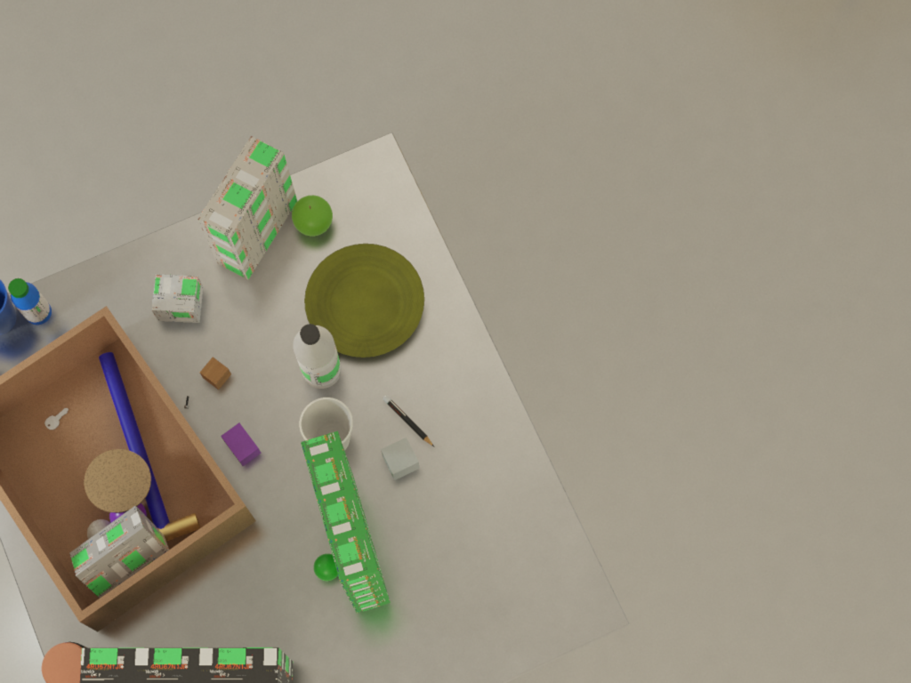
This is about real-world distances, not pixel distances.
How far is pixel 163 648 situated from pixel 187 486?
33.4cm

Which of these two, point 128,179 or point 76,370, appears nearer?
point 76,370

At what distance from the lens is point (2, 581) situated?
3.321 metres

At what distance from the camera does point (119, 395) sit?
2.626 metres

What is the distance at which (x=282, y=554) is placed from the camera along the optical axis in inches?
101.32

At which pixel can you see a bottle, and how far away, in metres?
(29, 301), 2.603 metres

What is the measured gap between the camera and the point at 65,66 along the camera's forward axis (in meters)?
3.667

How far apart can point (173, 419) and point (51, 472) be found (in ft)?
0.696

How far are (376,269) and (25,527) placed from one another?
70.4cm

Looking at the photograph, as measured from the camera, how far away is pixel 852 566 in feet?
10.839

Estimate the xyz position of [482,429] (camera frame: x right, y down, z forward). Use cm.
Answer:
(4.4, 14.4, 262.9)

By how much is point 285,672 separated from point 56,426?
1.882ft

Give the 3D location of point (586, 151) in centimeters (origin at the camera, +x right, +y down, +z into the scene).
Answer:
(29.0, -42.0, 358.5)

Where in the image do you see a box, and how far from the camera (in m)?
(345, 522), 2.273 m

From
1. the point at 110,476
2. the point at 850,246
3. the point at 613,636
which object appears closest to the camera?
the point at 110,476

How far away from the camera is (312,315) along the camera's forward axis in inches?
105.20

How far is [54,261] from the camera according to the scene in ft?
11.570

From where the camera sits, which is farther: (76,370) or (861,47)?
(861,47)

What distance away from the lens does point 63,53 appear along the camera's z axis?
12.060ft
